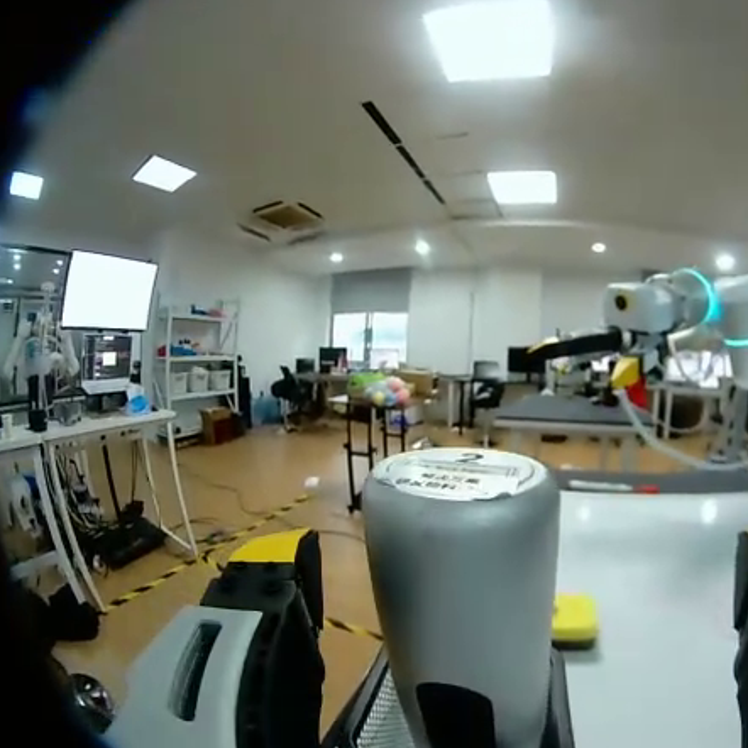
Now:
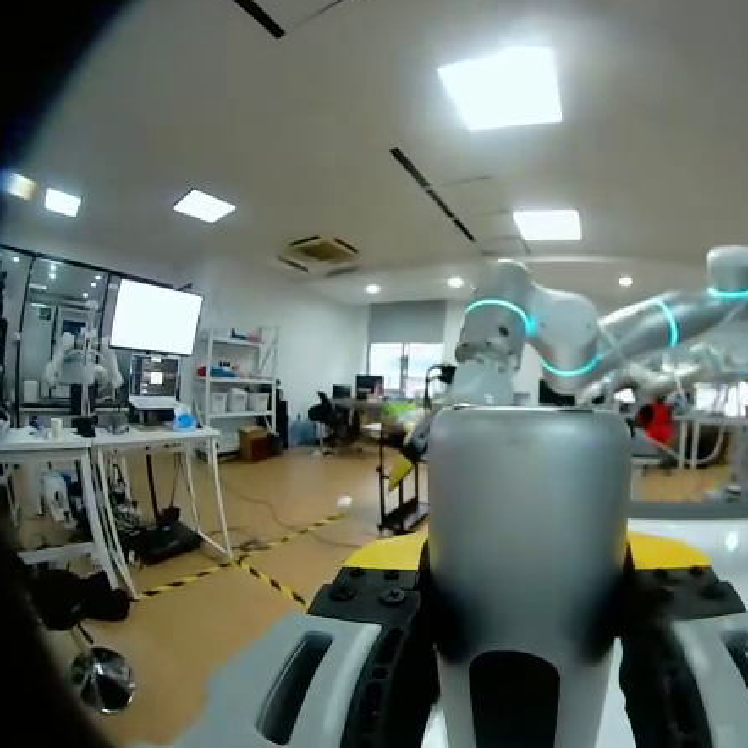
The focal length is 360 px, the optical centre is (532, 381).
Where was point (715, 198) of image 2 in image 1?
[699, 166]
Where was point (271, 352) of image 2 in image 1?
[232, 327]
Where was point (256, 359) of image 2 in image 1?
[217, 335]
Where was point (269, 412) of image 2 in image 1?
[232, 390]
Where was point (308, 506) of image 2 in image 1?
[275, 490]
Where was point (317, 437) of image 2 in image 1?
[281, 414]
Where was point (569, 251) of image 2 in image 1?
[543, 215]
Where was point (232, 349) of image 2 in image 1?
[192, 325]
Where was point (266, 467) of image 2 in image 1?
[230, 450]
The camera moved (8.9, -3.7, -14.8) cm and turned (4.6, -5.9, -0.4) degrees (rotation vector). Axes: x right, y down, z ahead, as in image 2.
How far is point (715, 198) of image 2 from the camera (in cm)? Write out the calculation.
Match in image 1: (699, 166)
Lens distortion: too large to triangulate
Depth by eye ≈ 241.4 cm
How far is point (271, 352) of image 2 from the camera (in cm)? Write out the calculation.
Match in image 1: (232, 327)
Lens distortion: too large to triangulate
Depth by eye ≈ 403.4 cm
